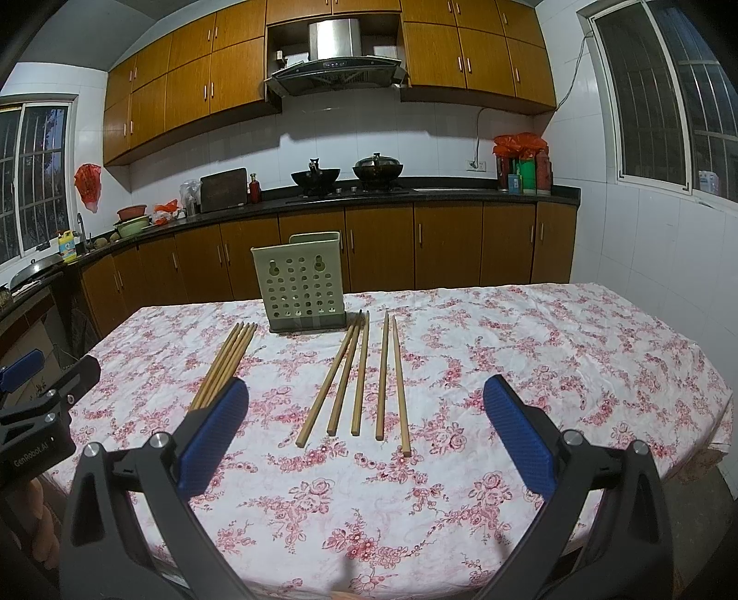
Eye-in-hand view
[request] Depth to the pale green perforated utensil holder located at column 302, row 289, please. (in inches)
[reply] Roughly 17.0 in
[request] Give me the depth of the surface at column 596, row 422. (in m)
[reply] Roughly 0.218 m
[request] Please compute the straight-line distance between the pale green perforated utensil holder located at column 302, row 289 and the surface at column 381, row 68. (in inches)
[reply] Roughly 67.1 in
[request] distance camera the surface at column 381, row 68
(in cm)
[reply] Roughly 132.9 cm
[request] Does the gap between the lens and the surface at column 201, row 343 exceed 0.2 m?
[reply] Yes
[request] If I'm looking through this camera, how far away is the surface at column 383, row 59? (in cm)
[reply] Roughly 125.4 cm
